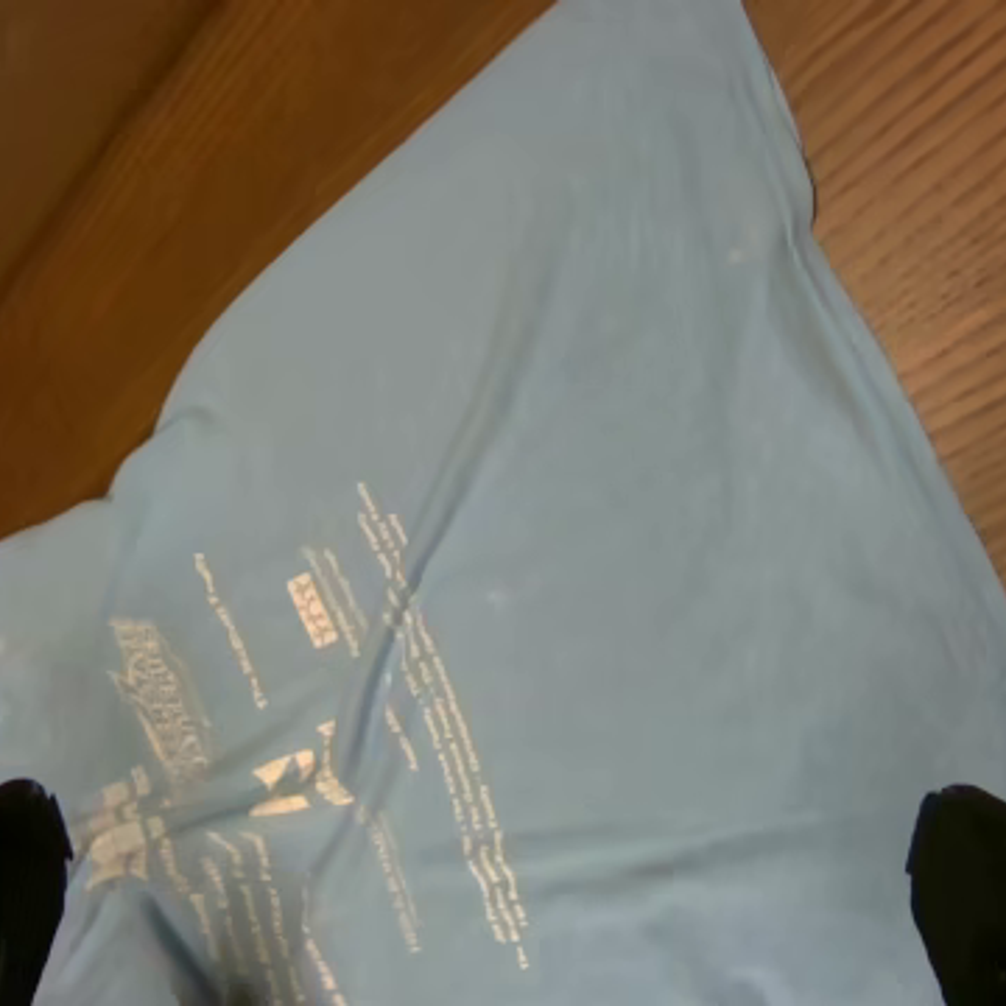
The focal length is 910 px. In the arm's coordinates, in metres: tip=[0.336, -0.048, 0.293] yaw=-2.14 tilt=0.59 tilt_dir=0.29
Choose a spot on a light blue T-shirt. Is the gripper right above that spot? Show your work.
Light blue T-shirt: pixel (490, 674)
Spot straight below the gripper: (834, 552)
Error right in the image ≈ -0.156 m
Error up in the image ≈ -0.068 m
Image right, in the arm's axes = (cos(yaw), sin(yaw)) = (cos(-2.14), sin(-2.14)) = (-0.539, -0.842)
Image up, in the arm's axes = (-sin(yaw), cos(yaw)) = (0.842, -0.539)
Move = error right * image right + error up * image up = -0.156 * (-0.539, -0.842) + (-0.068) * (0.842, -0.539) = (0.027, 0.168) m
Goal = tip + move = (0.336, -0.048) + (0.027, 0.168) = (0.363, 0.120) m
Distance to move = sqrt(0.027^2 + 0.168^2) = 0.170 m
Lined up (within 0.02 m)? 0.170 >= 0.02, so no
